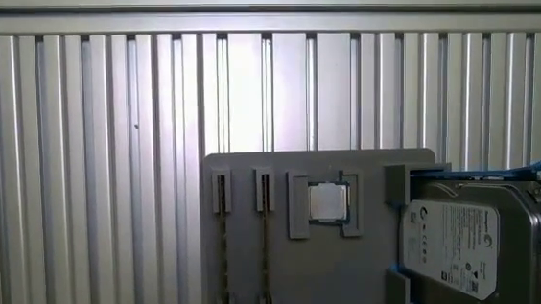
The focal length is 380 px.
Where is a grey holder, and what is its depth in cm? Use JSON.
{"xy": [312, 275], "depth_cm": 33.6}
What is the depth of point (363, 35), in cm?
33.2
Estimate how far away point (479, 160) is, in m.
0.343
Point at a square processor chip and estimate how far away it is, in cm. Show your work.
Position in the image: (327, 201)
Endpoints: (328, 182), (328, 222)
Apparent size = 222 - 182 = 40 px
True size ≈ 3.5 cm
Depth = focal length · true size / apparent size = 380 · 3.5 / 40 = 33.2 cm
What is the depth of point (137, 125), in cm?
33.3
